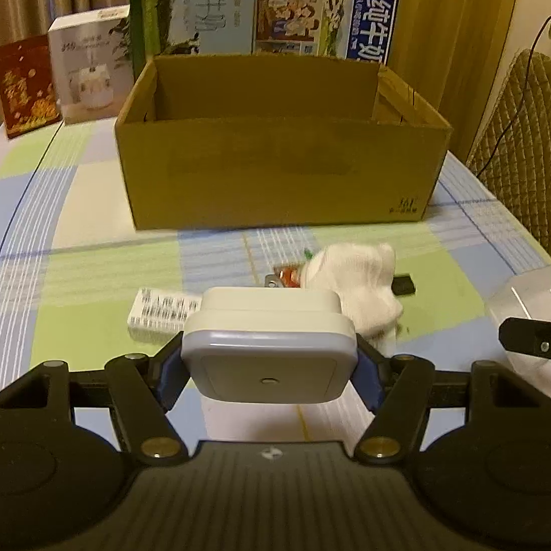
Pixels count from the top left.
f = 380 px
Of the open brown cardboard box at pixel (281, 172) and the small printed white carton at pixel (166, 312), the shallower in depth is the small printed white carton.
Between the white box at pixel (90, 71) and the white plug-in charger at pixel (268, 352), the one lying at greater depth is the white box.
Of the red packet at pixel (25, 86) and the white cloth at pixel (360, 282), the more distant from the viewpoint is the red packet.
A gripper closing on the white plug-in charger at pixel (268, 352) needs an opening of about 2 inches.
